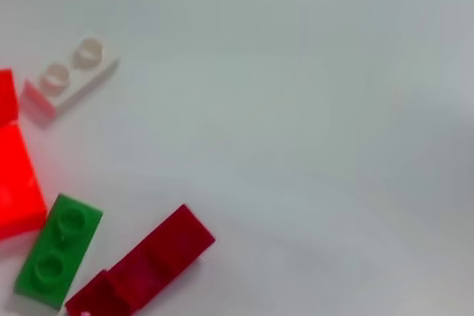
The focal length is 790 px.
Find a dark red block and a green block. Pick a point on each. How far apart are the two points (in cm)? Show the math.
Dark red block: pixel (140, 273), depth ≈ 24.3 cm
Green block: pixel (56, 246), depth ≈ 24.2 cm
Offset across the image ≈ 2.7 cm
Depth offset = 24.3 − 24.2 = 0.1 cm
Straight-line distance = √(offset across the image² + depth offset²) = √(2.7² + 0.1²) = 2.7 cm
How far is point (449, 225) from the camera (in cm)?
28.1
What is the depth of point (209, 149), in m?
0.278
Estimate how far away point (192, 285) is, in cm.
25.3
